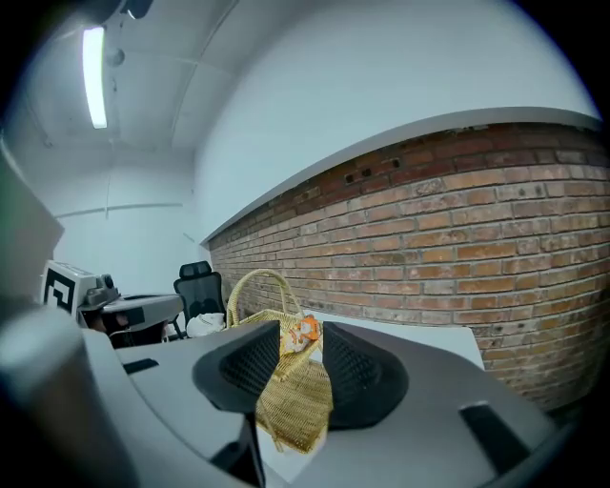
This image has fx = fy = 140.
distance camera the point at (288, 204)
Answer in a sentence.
The camera's distance to the point at (288, 204) comes out to 0.816 m.

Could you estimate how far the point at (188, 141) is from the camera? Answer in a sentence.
From the viewpoint of this photo, the point at (188, 141) is 1.632 m away.

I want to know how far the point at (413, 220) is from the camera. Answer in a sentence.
The point at (413, 220) is at a depth of 0.434 m.

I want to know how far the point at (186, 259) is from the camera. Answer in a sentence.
From the look of it, the point at (186, 259) is 1.893 m from the camera.

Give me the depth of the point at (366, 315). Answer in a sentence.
The estimated depth of the point at (366, 315) from the camera is 0.592 m.

